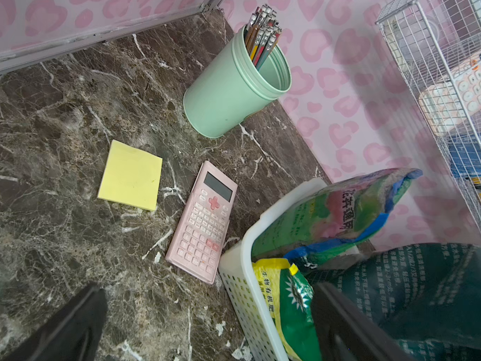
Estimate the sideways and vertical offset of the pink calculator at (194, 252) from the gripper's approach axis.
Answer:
left by 0.8 inches, down by 6.6 inches
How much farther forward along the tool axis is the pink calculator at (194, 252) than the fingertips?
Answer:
7.1 inches
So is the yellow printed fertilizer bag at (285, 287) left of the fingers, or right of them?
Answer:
right
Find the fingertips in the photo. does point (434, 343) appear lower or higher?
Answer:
lower
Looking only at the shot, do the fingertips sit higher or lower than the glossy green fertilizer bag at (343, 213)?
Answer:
lower
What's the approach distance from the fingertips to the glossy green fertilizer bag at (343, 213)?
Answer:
5.7 inches
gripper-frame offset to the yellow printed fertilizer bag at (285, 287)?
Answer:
right by 3.4 inches, down by 6.0 inches, forward by 4.6 inches
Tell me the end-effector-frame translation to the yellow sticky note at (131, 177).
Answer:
left by 4.1 inches, down by 2.9 inches, forward by 8.4 inches
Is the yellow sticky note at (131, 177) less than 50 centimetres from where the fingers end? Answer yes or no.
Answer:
yes
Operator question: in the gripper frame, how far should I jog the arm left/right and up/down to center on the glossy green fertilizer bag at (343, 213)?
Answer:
right by 5.9 inches, down by 3.0 inches
